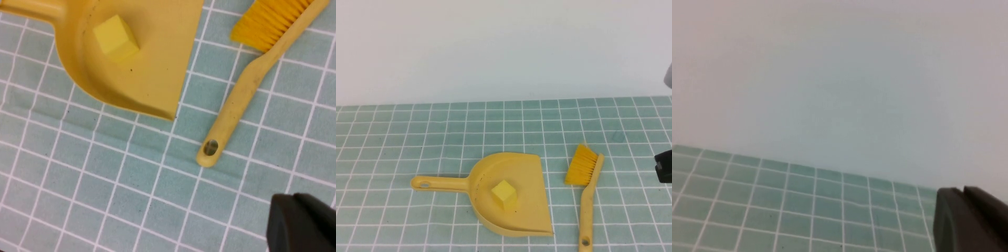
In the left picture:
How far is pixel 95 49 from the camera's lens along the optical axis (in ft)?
1.373

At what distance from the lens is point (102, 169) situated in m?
0.408

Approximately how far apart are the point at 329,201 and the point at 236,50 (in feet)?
0.656

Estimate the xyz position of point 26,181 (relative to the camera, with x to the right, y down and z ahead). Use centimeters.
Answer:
(-18.9, 6.5, 43.2)

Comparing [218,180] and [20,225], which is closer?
[218,180]

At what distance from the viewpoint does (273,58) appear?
358mm

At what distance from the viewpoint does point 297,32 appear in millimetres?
357

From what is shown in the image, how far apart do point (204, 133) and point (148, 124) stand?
2.75 inches

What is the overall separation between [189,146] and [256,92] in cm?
10.1

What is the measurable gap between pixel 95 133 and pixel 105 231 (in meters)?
0.126

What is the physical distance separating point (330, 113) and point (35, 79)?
1.205 ft

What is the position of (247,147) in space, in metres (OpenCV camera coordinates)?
(0.093, 0.017, 0.371)

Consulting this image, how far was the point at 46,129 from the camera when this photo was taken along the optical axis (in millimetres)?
426

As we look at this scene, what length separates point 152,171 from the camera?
0.393 m

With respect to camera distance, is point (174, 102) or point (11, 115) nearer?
point (174, 102)

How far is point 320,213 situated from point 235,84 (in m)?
0.296

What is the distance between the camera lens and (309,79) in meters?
0.363

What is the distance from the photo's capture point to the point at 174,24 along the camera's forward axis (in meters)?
0.402

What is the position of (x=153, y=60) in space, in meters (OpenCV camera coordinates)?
(-0.017, -0.091, 0.401)

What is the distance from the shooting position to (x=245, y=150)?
1.218 feet
